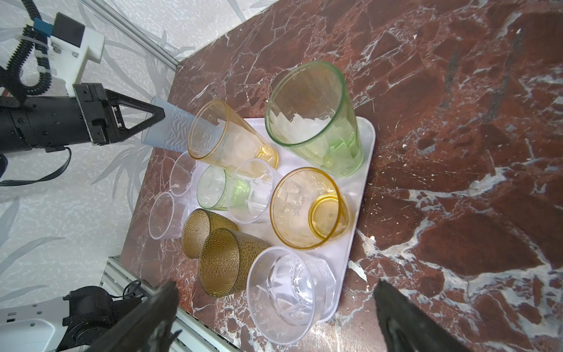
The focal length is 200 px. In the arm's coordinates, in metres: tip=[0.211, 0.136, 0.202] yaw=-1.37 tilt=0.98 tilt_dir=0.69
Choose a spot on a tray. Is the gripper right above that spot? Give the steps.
Tray: at (333, 251)
Where the gripper would land: (365, 271)
Gap right in the picture ~ -0.036 m
Gap up in the picture ~ 0.022 m
Picture right, in the arm's axes = (cos(yaw), sin(yaw)) = (cos(-1.37), sin(-1.37)) = (0.199, -0.980)
Picture up, in the arm's axes = (-sin(yaw), cos(yaw)) = (0.980, 0.199)
Move = gap right * picture right + gap up * picture up = -0.036 * (0.199, -0.980) + 0.022 * (0.980, 0.199) = (0.014, 0.040) m
Target = tip + move = (0.211, 0.136) + (0.014, 0.040) = (0.225, 0.176) m
Distance to move = sqrt(0.014**2 + 0.040**2) = 0.042 m
Lined up (within 0.02 m)? 0.042 >= 0.02, so no
